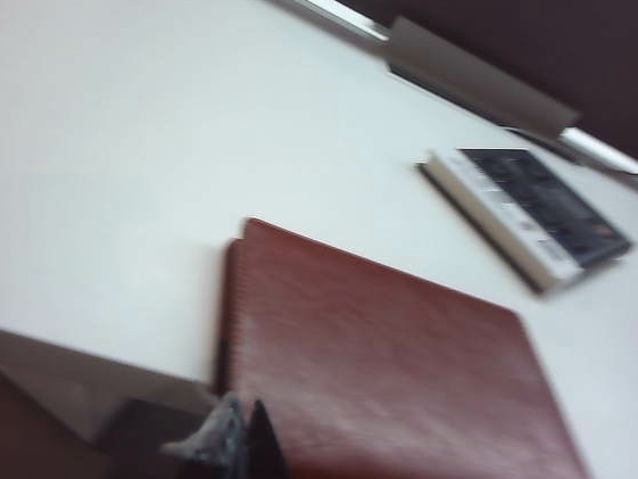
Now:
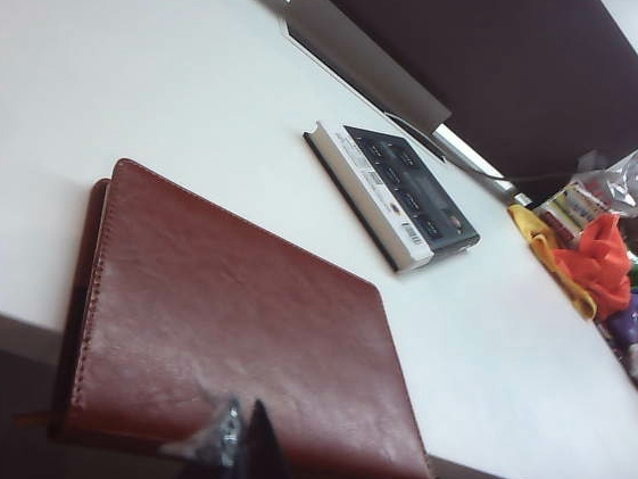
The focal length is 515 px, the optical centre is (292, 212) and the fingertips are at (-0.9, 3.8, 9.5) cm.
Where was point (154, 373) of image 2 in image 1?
[297, 419]
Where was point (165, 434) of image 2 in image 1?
out of view
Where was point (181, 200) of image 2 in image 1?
[304, 249]
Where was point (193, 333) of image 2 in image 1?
[331, 377]
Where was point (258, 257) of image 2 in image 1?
[386, 295]
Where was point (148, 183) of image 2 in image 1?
[273, 238]
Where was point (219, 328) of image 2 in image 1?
[355, 370]
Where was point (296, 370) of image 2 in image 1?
[439, 408]
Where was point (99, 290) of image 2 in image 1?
[240, 342]
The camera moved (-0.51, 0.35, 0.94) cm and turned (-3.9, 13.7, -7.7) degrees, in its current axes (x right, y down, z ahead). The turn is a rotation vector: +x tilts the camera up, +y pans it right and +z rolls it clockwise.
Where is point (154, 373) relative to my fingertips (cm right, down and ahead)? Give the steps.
Match in image 1: (297, 419)
Lens distortion: small
Without the rotation = (297, 419) rotated by (3.9, -13.7, 7.7) degrees = (147, 376)
Shift in x = 147 - 154 = -7 px, too small to triangulate
Depth ~ 21.6 cm
Right of the camera = (x - centre x) * depth / focal length = (154 - 292) * 21.6 / 515 = -5.8 cm
Down from the camera = (y - centre y) * depth / focal length = (373 - 212) * 21.6 / 515 = 6.8 cm
From the fingertips = (right, down, depth) - fingertips = (-5.8, 6.8, 21.6) - (-0.9, 3.8, 9.5) = (-4.9, 3.0, 12.1) cm
Between the fingers? no
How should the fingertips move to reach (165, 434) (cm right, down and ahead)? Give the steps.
Match in image 1: out of view, so can't triangulate
Depth ~ 20.5 cm
Right of the camera = (x - centre x) * depth / focal length = (165 - 292) * 20.5 / 515 = -5.1 cm
Down from the camera = (y - centre y) * depth / focal length = (434 - 212) * 20.5 / 515 = 8.8 cm
From the fingertips = (right, down, depth) - fingertips = (-5.1, 8.8, 20.5) - (-0.9, 3.8, 9.5) = (-4.2, 5.0, 11.0) cm
Between the fingers? no
